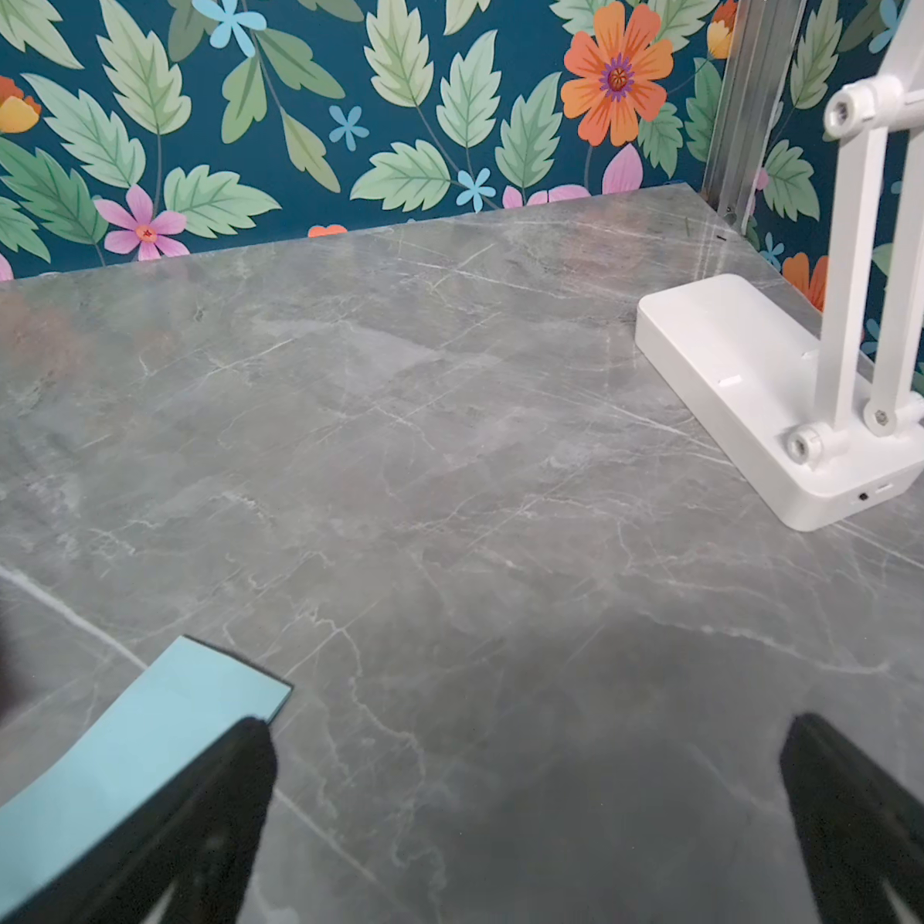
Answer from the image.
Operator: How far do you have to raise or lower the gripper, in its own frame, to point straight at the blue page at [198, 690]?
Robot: It's 6.2 cm down in the gripper's frame.
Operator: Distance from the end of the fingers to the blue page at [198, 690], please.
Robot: Around 14.1 cm to the blue page at [198, 690].
